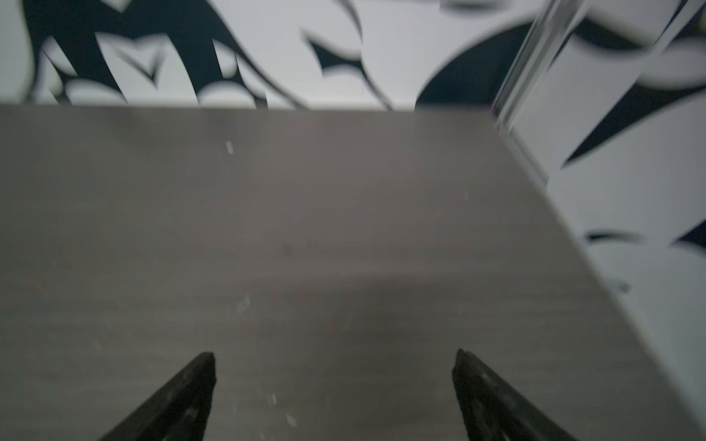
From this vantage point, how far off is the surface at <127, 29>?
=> Roughly 361 millimeters.
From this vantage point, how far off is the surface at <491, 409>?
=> Roughly 74 millimeters.
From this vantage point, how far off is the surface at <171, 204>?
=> Roughly 278 millimeters.
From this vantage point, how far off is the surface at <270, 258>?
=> Roughly 240 millimeters.
